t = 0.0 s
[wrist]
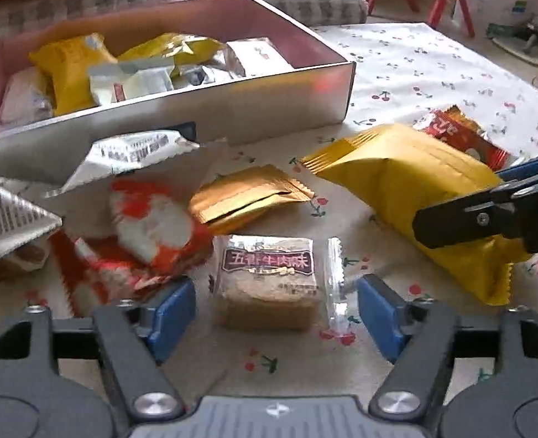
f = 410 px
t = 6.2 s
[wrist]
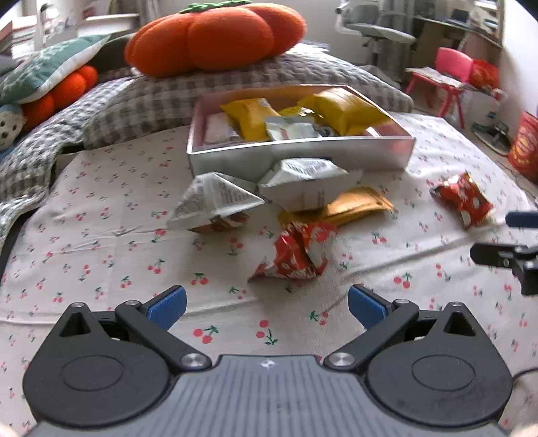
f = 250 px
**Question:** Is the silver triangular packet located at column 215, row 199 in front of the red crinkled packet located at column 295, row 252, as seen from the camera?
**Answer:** no

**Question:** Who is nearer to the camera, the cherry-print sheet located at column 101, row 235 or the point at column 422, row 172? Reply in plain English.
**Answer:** Out of the cherry-print sheet located at column 101, row 235 and the point at column 422, row 172, closest to the camera is the cherry-print sheet located at column 101, row 235.

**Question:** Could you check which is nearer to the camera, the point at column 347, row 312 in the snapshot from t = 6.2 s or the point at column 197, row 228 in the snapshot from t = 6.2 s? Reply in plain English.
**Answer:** Between the point at column 347, row 312 in the snapshot from t = 6.2 s and the point at column 197, row 228 in the snapshot from t = 6.2 s, the one closer to the camera is the point at column 347, row 312 in the snapshot from t = 6.2 s.

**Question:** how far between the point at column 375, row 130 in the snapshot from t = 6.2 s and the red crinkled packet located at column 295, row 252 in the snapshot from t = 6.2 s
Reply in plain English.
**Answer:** From the point at column 375, row 130 in the snapshot from t = 6.2 s to the red crinkled packet located at column 295, row 252 in the snapshot from t = 6.2 s it is 0.220 m.

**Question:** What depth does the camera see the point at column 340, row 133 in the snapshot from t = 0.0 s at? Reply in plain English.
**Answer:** The point at column 340, row 133 in the snapshot from t = 0.0 s lies at roughly 0.269 m from the camera.

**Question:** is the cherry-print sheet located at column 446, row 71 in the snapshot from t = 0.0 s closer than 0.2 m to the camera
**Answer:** no

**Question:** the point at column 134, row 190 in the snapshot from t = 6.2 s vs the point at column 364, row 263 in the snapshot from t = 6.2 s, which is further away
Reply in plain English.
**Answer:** As for the point at column 134, row 190 in the snapshot from t = 6.2 s and the point at column 364, row 263 in the snapshot from t = 6.2 s, the farther away is the point at column 134, row 190 in the snapshot from t = 6.2 s.

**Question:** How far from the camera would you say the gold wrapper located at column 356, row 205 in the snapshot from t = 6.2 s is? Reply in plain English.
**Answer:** The depth of the gold wrapper located at column 356, row 205 in the snapshot from t = 6.2 s is 0.212 m.

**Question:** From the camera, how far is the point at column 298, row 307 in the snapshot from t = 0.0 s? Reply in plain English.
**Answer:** The point at column 298, row 307 in the snapshot from t = 0.0 s has a depth from the camera of 0.149 m.

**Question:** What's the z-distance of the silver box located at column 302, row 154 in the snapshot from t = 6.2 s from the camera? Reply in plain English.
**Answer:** From the lens, the silver box located at column 302, row 154 in the snapshot from t = 6.2 s is about 0.236 m away.

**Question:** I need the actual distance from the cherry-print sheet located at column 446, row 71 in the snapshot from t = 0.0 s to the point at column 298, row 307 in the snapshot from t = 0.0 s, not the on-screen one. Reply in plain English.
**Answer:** The distance of the cherry-print sheet located at column 446, row 71 in the snapshot from t = 0.0 s from the point at column 298, row 307 in the snapshot from t = 0.0 s is about 0.322 m.

